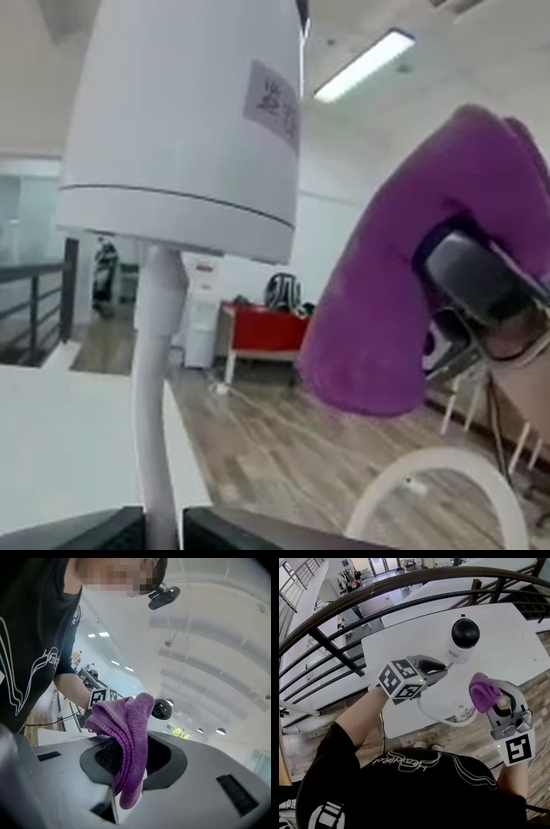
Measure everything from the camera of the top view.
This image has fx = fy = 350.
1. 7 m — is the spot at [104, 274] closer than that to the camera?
Yes.
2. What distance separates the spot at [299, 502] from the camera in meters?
1.69 m.
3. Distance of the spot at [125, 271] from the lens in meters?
5.73 m.
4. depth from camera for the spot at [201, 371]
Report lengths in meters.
3.61 m.
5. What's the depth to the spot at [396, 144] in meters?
4.70 m.
